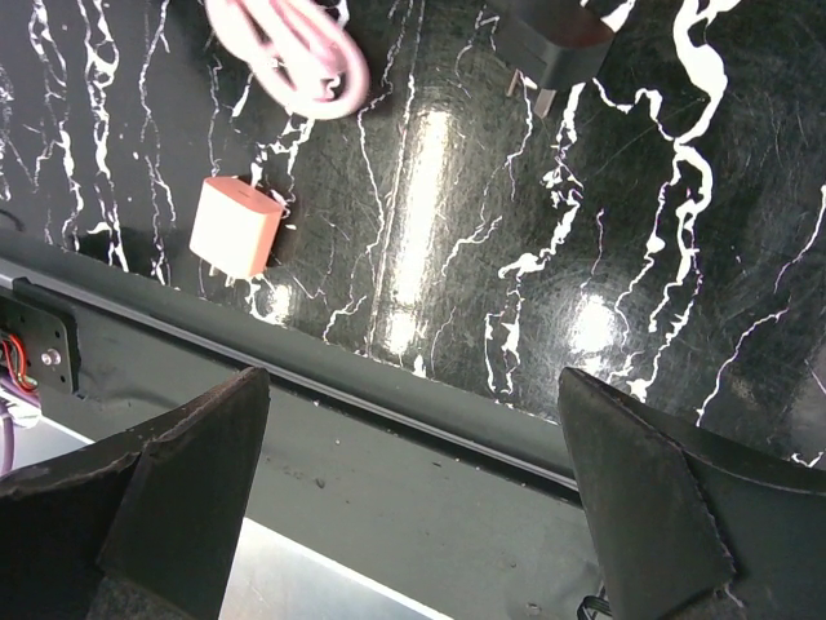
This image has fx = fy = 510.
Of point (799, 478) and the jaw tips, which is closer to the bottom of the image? point (799, 478)
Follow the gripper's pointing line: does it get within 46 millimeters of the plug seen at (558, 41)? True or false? false
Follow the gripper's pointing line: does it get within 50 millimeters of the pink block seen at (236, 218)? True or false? false
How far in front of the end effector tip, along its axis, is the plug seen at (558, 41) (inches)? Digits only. 4.2
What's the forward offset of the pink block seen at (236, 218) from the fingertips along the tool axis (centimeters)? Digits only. 13.2
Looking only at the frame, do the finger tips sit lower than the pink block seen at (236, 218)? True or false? true
